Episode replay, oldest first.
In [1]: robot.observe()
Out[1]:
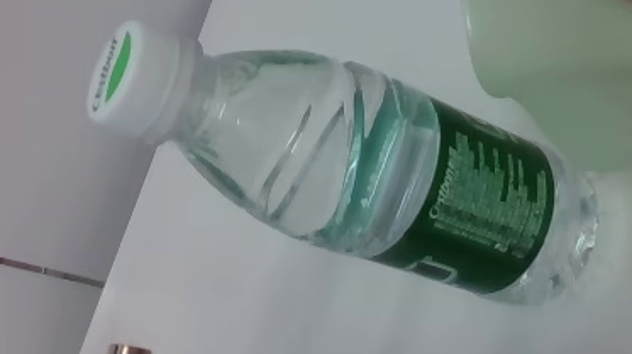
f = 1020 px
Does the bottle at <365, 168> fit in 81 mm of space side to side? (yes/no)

yes

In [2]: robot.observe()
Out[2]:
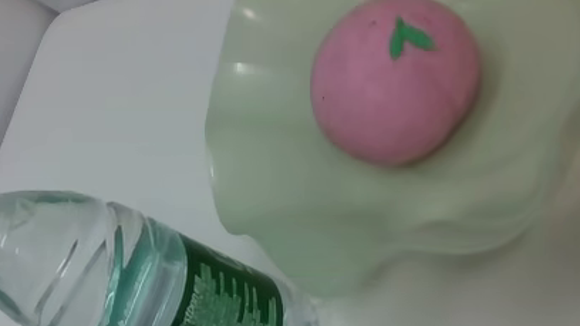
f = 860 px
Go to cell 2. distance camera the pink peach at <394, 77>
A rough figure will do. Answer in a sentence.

The distance between the camera and the pink peach at <394, 77> comes out to 323 mm.

